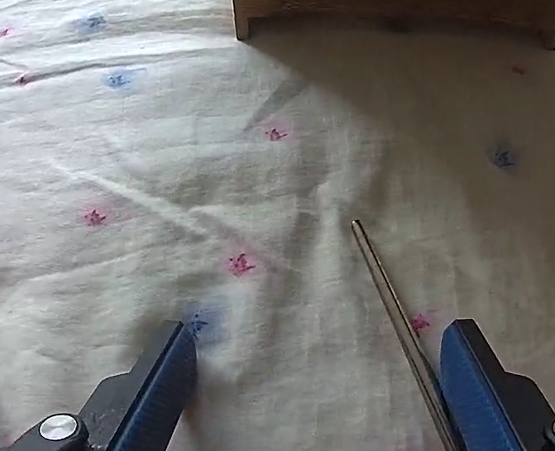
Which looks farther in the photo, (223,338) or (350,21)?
(350,21)

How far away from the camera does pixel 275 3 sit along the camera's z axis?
176 millimetres

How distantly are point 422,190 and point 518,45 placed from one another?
9.3 centimetres

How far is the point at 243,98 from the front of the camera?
169 mm

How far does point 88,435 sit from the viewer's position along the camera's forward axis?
7.8 centimetres

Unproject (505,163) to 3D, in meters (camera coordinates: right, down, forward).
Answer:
(0.075, -0.020, 0.155)

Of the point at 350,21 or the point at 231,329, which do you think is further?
the point at 350,21

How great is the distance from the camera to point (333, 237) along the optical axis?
14.1cm

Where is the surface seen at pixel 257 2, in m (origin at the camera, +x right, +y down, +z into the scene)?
(-0.008, -0.081, 0.175)

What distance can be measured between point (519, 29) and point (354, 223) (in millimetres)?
127

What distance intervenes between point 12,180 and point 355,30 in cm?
13.7

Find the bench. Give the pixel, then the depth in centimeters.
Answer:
(25, 120), 16.4 centimeters

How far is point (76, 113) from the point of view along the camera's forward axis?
0.17m

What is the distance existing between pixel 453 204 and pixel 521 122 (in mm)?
49

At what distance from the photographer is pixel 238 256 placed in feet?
0.45

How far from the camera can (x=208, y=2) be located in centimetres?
19.8

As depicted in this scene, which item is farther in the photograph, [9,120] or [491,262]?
[9,120]

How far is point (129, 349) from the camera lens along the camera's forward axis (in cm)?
12.4
